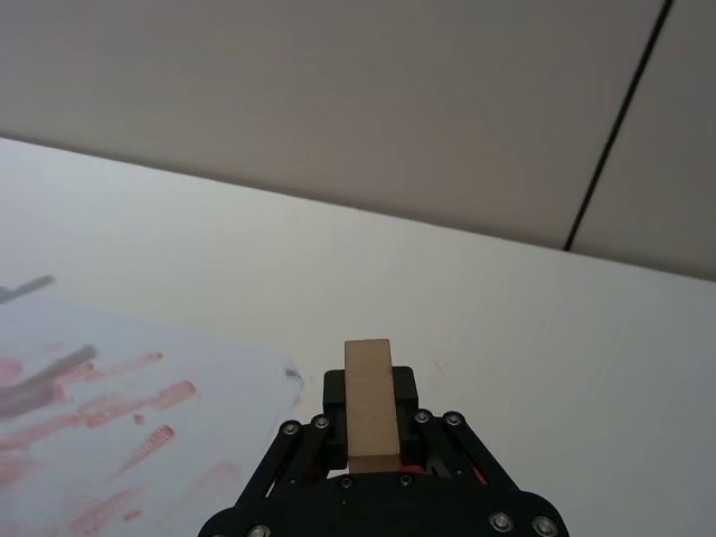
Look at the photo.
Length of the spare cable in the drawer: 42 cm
Input: Of the spot at (156,314) and the spot at (435,467), is the latter farther from the camera?
Output: no
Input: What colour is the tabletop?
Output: White
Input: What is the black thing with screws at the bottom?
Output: It is a robotic gripper.
Input: The spot @ (369,401) is how far from the camera? I need it in centimeters.
Output: 15.4 cm
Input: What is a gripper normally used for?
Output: Grasping and holding objects
Input: Guess how far the spot at (199,497) is from the lens. I need it in centimeters.
Output: 20.0 cm
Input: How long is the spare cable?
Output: The spare cable is 42 cm long.
Input: From the viewpoint of this shot, is the spot at (558,223) under 13 cm away?
Output: no
